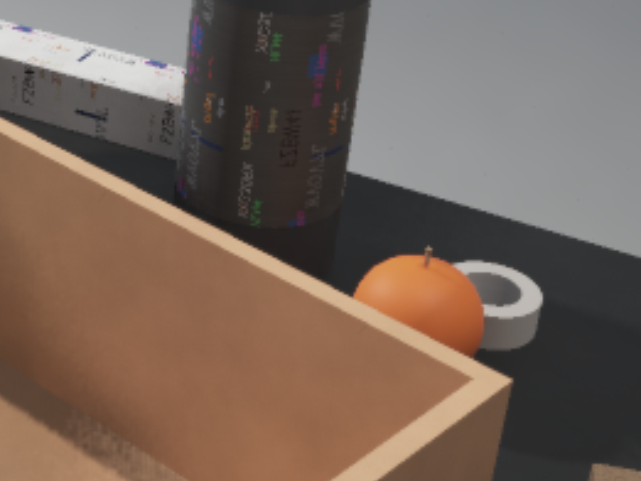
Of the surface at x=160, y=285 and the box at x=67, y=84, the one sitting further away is the box at x=67, y=84.
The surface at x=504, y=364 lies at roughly 808 millimetres from the camera.
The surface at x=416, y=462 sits 540 millimetres from the camera.
